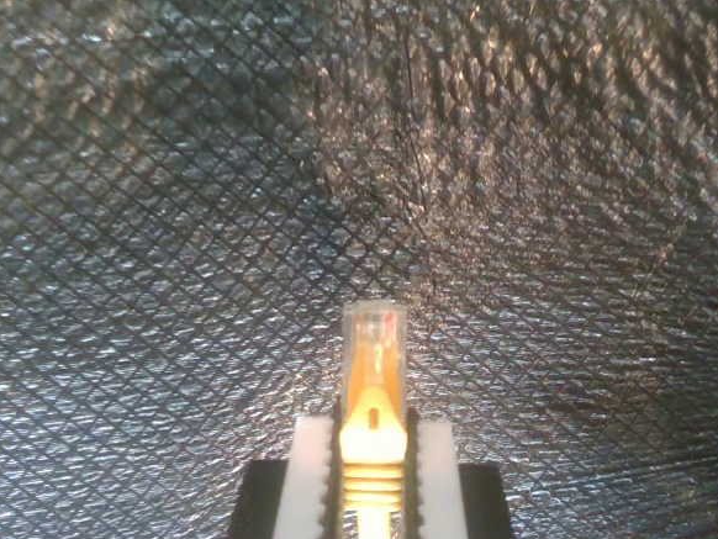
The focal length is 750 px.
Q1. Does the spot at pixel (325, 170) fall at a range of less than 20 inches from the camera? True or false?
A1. true

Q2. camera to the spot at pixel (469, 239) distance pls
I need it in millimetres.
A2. 327 millimetres

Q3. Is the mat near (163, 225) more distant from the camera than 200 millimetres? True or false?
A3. true

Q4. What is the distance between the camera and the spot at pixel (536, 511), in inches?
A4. 13.3 inches

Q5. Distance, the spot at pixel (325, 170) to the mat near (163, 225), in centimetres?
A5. 7.1 centimetres

